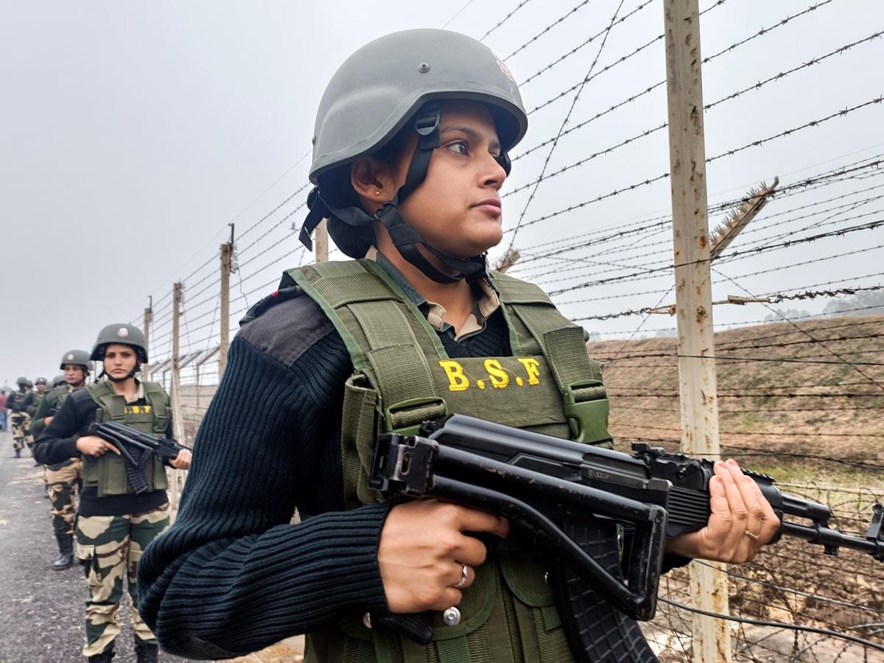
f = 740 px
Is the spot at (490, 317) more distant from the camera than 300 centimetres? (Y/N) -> N
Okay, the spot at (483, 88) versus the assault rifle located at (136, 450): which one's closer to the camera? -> The spot at (483, 88)
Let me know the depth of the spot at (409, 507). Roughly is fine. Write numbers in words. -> One hundred twenty-seven centimetres
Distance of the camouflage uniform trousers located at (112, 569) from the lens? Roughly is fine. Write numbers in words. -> Three hundred forty centimetres
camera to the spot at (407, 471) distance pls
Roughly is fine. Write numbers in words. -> One hundred twenty-one centimetres
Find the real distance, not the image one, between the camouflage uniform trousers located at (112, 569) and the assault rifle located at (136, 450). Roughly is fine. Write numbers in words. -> Sixty centimetres
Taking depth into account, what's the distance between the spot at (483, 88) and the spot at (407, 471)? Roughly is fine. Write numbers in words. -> Eighty centimetres
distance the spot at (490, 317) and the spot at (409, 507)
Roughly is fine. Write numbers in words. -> Forty-eight centimetres
